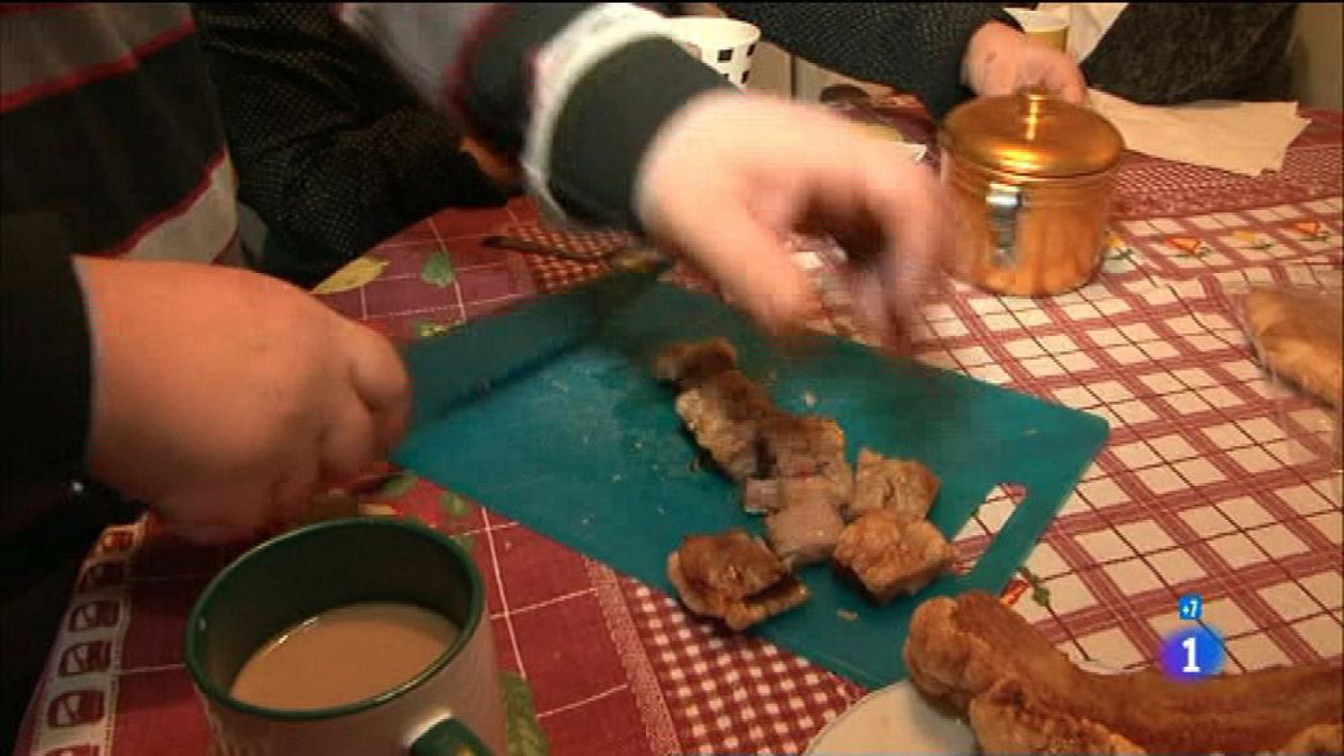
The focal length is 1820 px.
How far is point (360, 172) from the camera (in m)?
1.41
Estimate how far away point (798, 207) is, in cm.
83.1
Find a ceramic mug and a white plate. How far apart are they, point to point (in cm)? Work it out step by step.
Ceramic mug: at (719, 44), depth ≈ 124.2 cm
White plate: at (894, 727), depth ≈ 81.3 cm
Difference across the image ≈ 39.0 cm
Depth difference = 124.2 − 81.3 = 42.9 cm
Straight-line distance = √(difference across the image² + depth difference²) = √(39.0² + 42.9²) = 58.0 cm
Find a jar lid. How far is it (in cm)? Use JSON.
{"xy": [1032, 136], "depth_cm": 114.9}
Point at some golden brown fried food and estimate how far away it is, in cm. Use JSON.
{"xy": [732, 579], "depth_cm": 90.4}
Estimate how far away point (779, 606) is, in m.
0.91
